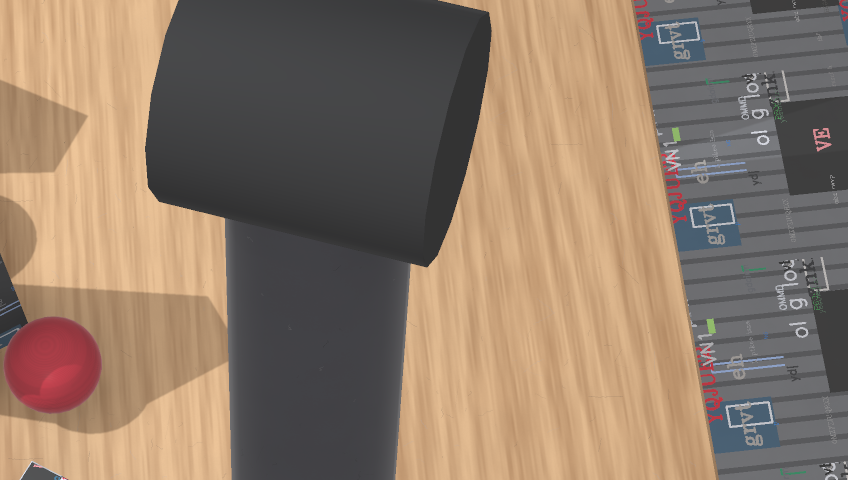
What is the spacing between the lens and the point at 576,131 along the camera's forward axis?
145.1cm

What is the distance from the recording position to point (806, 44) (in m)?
2.438

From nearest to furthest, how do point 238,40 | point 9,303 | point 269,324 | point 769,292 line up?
point 238,40 < point 269,324 < point 9,303 < point 769,292

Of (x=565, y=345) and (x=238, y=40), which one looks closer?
(x=238, y=40)

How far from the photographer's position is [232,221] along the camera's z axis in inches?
34.84

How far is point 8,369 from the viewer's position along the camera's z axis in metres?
1.337

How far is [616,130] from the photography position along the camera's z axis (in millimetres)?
1451

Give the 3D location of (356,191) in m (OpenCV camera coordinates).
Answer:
(-0.024, -0.017, 0.816)

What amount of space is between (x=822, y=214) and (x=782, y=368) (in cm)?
17.7

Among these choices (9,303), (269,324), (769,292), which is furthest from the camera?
(769,292)

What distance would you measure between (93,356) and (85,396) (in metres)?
0.024

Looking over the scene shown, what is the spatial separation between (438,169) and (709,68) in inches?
64.65

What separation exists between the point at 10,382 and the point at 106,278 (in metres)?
0.103

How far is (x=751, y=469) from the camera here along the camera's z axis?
222.6cm

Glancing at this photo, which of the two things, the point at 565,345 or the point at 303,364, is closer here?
the point at 303,364

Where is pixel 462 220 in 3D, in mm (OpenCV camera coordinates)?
(24, -12, 1424)

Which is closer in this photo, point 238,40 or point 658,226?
point 238,40

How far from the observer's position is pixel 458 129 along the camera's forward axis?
2.772ft

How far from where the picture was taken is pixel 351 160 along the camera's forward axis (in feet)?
2.662

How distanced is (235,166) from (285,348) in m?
0.116

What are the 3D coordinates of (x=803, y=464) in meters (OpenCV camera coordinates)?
(0.364, 0.215, 2.227)

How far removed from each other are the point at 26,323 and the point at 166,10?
239 mm

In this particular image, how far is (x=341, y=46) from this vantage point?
0.814m
